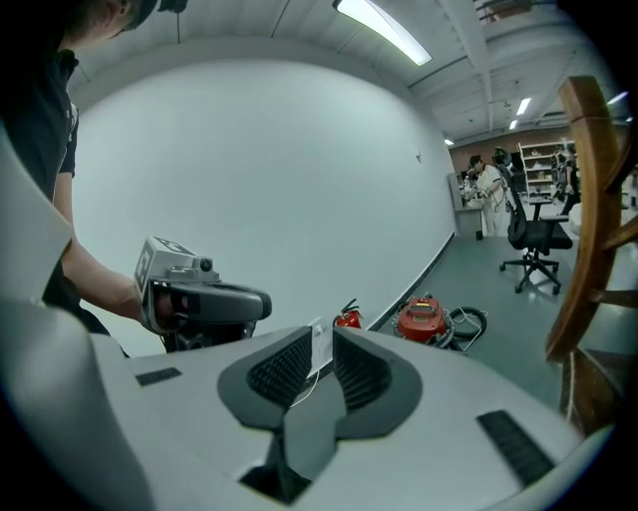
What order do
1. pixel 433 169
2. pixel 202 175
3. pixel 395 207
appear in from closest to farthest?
pixel 202 175 → pixel 395 207 → pixel 433 169

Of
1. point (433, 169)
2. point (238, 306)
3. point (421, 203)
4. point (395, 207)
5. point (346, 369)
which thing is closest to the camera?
point (346, 369)

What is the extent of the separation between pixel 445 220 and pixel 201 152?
8.650ft

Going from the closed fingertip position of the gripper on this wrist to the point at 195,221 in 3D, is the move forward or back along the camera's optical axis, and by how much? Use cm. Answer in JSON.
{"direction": "forward", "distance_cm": 43.0}

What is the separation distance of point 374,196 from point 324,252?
0.575m

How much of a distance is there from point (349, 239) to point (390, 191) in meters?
0.599

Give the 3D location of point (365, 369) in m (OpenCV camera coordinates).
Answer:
(0.027, 0.067, 0.072)

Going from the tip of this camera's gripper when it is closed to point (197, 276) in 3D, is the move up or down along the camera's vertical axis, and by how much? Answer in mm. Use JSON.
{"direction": "up", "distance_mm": 23}

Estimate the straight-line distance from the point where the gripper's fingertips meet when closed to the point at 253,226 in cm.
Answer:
64.7

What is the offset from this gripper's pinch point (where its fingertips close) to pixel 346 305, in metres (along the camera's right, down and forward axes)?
(0.170, 0.252, 0.728)

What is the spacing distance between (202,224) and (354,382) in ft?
2.415

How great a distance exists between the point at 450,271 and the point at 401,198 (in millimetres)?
1021

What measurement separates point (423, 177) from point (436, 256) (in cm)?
96.6

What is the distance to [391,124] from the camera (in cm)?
113.7

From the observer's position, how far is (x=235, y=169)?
60.0 centimetres

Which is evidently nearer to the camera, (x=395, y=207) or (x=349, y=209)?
(x=349, y=209)

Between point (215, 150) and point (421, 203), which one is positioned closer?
point (215, 150)

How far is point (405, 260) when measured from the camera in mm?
1219

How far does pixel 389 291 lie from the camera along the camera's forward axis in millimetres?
1129

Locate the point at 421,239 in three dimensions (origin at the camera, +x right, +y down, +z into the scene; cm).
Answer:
(105.4, -14.6, 135.7)

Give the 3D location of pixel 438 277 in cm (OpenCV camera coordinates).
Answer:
(128.6, 26.5, 134.9)

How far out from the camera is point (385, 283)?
1.097 meters

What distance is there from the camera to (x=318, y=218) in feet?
2.651

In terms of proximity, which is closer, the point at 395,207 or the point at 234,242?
the point at 234,242

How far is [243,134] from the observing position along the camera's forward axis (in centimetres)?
59.6

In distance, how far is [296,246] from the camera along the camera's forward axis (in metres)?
0.756

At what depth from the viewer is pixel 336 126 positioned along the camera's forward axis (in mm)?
843
